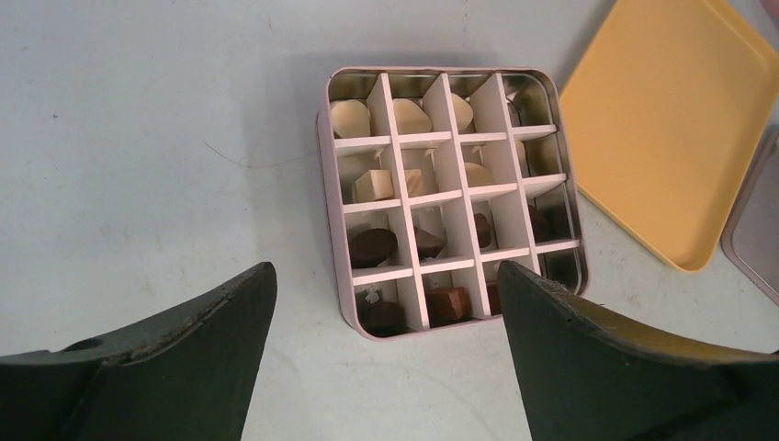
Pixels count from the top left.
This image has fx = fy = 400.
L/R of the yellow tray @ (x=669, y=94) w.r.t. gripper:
Right.
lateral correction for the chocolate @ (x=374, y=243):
1.0 centimetres left.
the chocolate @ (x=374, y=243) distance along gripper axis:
8.6 centimetres.
